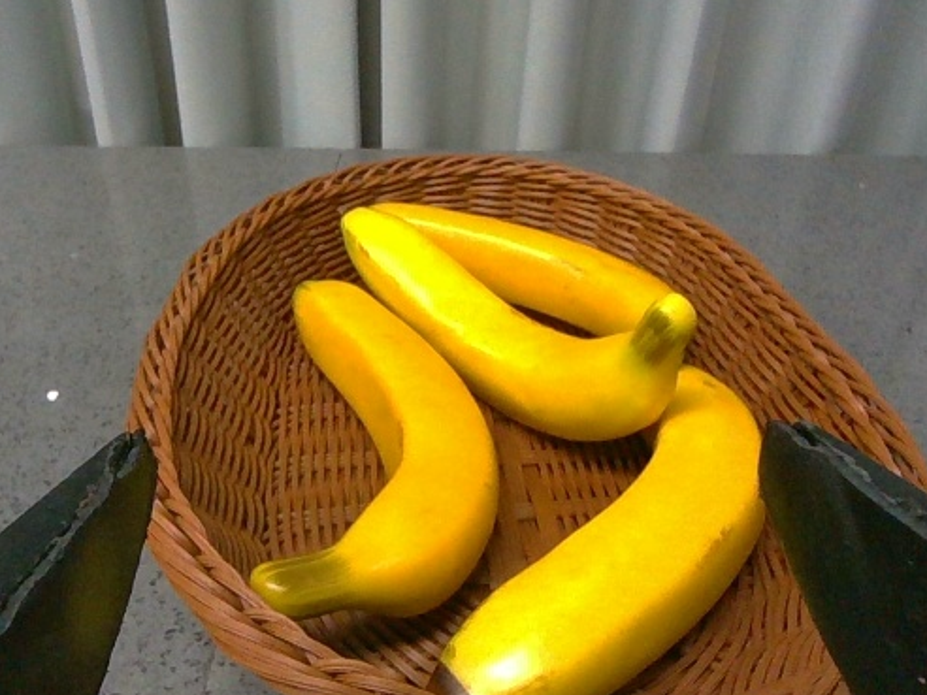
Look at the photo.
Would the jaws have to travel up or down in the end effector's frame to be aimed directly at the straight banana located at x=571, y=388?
down

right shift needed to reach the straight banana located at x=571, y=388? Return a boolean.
True

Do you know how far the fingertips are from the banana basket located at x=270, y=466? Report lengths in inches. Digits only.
8.6

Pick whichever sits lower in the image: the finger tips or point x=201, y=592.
Point x=201, y=592

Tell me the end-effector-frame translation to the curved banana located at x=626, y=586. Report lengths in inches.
2.5 right, 4.5 down, 2.5 forward

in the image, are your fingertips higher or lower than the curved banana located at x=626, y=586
Higher

